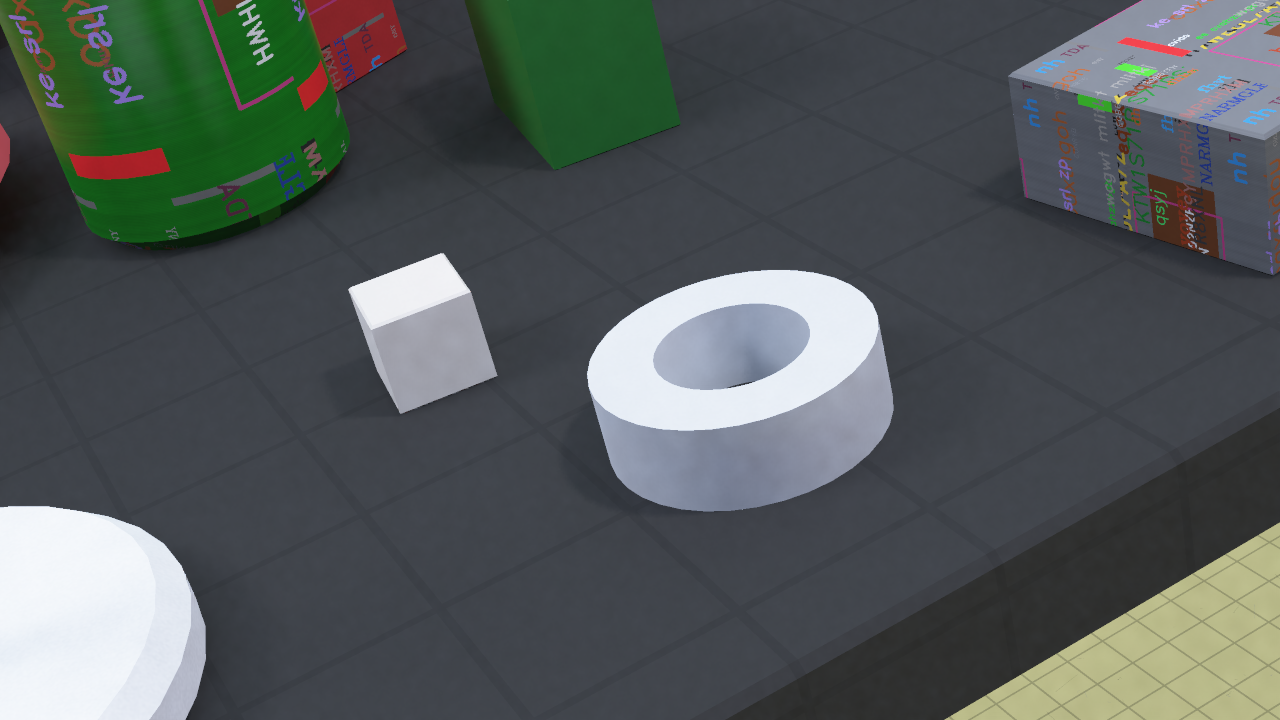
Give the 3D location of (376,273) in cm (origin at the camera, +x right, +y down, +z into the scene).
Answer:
(-6.8, -2.2, 47.7)

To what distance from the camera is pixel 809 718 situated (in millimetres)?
314

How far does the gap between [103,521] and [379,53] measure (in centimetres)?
27.8

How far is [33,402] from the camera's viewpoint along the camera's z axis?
45.8 centimetres

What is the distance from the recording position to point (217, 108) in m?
0.496

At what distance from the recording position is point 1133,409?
1.146ft

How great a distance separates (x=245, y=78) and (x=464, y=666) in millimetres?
227

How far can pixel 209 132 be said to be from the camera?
49.7 centimetres

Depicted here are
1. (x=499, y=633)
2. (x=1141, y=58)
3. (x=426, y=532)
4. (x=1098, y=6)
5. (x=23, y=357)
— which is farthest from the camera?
(x=1098, y=6)

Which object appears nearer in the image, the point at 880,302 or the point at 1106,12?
the point at 880,302

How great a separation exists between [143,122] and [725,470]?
0.226 metres

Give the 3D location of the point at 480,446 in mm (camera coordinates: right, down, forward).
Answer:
(-34, 18, 392)

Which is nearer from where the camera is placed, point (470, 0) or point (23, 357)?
point (23, 357)

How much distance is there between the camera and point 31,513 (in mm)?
375

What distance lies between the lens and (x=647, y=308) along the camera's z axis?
387mm

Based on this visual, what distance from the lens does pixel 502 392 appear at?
409mm

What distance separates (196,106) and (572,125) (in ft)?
0.332

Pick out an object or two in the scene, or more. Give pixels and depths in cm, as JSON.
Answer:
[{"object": "cube", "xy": [423, 332], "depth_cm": 40.4}]
